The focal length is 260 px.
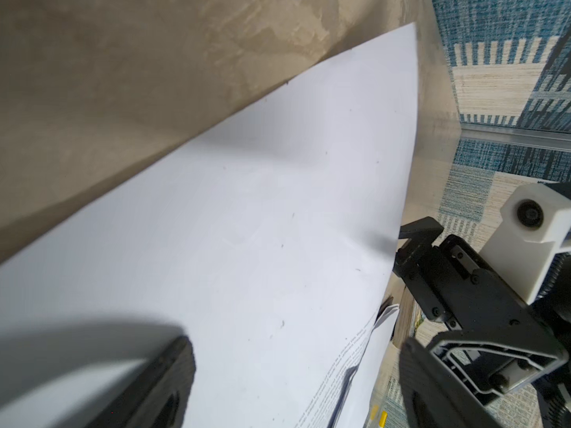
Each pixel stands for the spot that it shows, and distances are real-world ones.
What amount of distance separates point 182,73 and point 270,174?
4.2 centimetres

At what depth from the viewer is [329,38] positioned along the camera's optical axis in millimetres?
107

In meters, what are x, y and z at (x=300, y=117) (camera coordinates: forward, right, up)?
(0.105, 0.006, 0.036)

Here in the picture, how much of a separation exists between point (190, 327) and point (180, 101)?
6.6 centimetres

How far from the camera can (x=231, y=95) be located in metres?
0.080

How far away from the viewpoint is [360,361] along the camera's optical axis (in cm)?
29.3

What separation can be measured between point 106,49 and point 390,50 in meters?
0.152

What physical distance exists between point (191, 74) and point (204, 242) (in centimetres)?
4.5

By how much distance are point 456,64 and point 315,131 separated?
16.27 inches

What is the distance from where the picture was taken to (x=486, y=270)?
0.207 m

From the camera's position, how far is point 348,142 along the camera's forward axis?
13.9 centimetres

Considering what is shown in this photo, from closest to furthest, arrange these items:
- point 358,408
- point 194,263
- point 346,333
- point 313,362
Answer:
point 194,263
point 313,362
point 346,333
point 358,408

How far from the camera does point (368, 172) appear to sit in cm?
17.1

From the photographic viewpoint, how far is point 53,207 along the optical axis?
0.056m

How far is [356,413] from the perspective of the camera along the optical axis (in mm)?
369

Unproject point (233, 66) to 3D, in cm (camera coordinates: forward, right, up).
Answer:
(7.8, -1.5, 4.1)

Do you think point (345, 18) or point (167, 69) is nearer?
point (167, 69)

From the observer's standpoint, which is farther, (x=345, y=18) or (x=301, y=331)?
(x=301, y=331)

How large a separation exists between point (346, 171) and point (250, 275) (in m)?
0.076

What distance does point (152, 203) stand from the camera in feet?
0.230

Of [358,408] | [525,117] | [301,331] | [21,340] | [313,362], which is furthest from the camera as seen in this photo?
[525,117]

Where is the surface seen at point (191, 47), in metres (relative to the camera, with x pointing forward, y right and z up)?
(0.068, -0.024, 0.040)

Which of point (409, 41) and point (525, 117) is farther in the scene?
point (525, 117)
